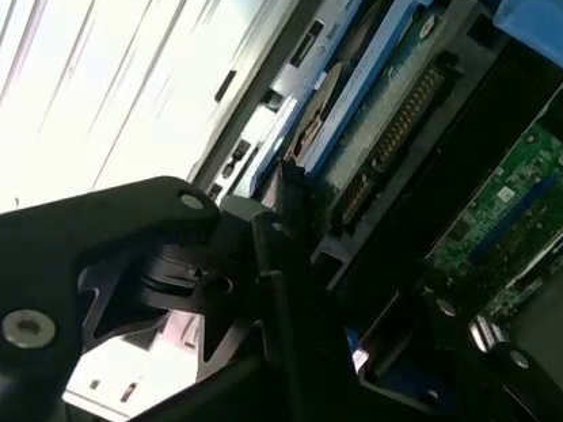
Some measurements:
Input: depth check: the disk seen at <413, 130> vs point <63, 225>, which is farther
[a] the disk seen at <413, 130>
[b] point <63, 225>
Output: [a] the disk seen at <413, 130>
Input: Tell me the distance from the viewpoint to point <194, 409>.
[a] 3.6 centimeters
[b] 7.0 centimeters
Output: [b] 7.0 centimeters
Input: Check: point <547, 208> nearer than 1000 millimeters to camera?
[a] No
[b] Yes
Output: [b] Yes
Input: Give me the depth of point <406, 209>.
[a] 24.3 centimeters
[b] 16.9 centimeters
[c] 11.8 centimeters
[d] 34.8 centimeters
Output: [c] 11.8 centimeters
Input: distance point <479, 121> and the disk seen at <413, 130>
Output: 1.4 centimeters
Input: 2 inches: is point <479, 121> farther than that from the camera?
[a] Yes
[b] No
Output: [a] Yes
